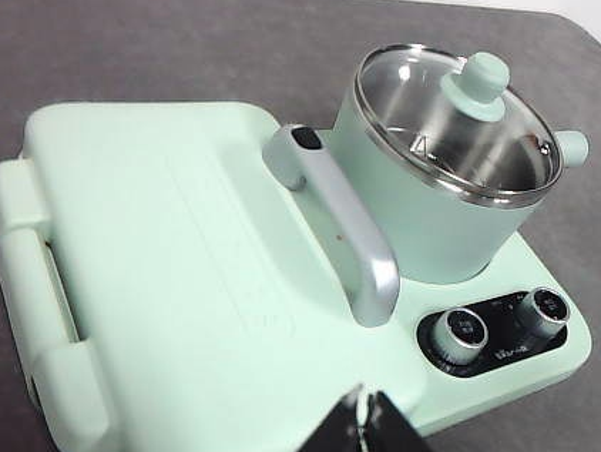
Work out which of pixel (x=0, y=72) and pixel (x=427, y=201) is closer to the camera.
pixel (x=427, y=201)

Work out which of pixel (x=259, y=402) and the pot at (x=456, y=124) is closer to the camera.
pixel (x=259, y=402)

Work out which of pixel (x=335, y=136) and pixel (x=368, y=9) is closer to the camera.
pixel (x=335, y=136)

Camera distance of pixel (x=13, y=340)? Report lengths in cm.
39.6 cm

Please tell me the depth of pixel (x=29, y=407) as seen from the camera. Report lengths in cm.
37.1 cm

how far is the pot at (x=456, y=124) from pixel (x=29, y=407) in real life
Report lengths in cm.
31.2 cm

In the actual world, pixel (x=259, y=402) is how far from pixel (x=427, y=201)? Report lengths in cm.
16.6 cm

